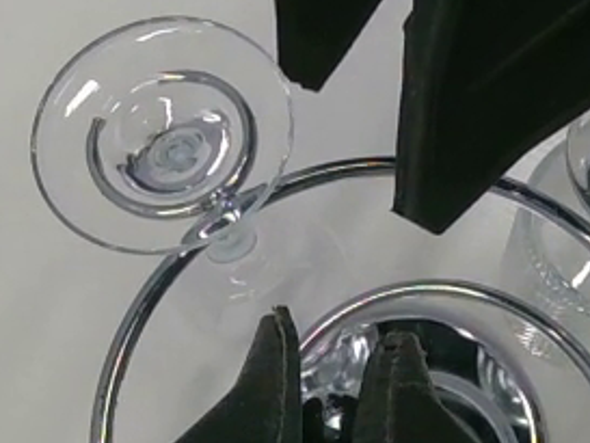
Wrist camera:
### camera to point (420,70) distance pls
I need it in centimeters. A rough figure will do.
The depth is 16 centimeters.

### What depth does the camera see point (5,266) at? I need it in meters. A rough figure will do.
I'd estimate 0.50 meters.

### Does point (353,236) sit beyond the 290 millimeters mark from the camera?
yep

